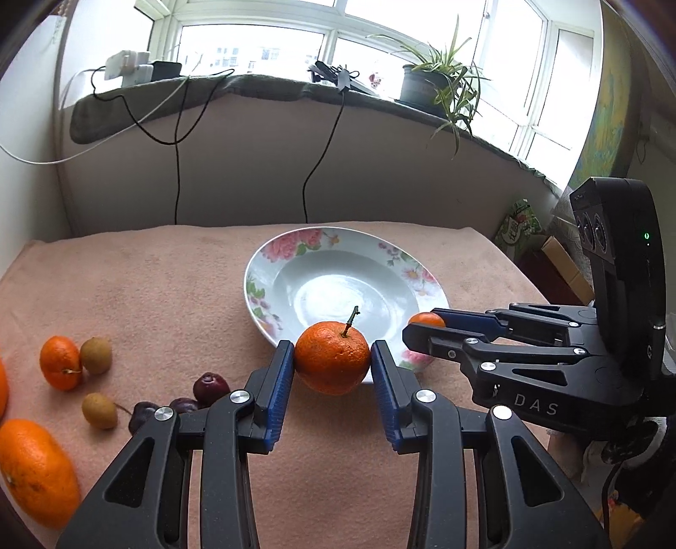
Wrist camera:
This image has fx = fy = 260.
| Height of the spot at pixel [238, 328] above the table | 0 cm. |
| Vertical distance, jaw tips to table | 6 cm. |
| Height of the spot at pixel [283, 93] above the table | 16 cm. |
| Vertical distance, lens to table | 17 cm. |
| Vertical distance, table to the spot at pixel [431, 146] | 12 cm. |
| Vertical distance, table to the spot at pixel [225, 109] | 13 cm. |
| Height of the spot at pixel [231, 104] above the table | 14 cm. |
